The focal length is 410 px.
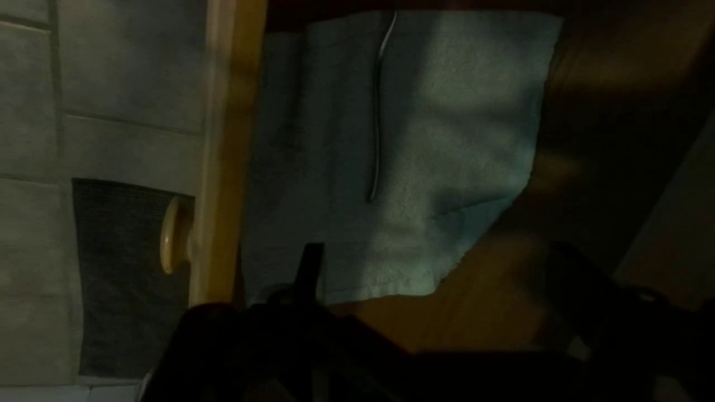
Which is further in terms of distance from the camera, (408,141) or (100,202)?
(100,202)

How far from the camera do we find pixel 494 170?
32.7cm

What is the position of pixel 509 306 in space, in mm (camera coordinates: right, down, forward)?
(152, 106, 420)

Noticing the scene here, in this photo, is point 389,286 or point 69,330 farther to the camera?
point 69,330

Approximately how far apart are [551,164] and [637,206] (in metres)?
0.112

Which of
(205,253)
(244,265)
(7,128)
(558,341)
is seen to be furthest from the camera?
(7,128)

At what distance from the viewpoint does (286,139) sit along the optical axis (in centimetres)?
27.5

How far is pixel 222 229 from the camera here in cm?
15.9

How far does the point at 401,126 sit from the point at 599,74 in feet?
0.515

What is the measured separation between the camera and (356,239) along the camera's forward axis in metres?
0.336

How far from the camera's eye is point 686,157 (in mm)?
362

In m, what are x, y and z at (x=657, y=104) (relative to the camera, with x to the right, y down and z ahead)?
(0.241, -0.081, 0.333)

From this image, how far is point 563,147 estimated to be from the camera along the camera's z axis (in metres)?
0.337

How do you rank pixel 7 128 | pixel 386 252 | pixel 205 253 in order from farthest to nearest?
1. pixel 7 128
2. pixel 386 252
3. pixel 205 253

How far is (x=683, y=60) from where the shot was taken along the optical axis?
0.318 meters

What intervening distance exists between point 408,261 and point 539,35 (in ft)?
0.655

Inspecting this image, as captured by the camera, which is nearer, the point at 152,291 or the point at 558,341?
the point at 558,341

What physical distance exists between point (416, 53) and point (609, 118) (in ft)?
0.577

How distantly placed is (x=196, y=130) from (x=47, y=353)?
0.751 metres

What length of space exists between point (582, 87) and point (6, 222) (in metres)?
1.113

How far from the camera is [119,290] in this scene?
1.030 m

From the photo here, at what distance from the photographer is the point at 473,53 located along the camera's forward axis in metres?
0.284

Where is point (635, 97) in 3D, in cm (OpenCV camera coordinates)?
(21.9, -8.4, 32.7)
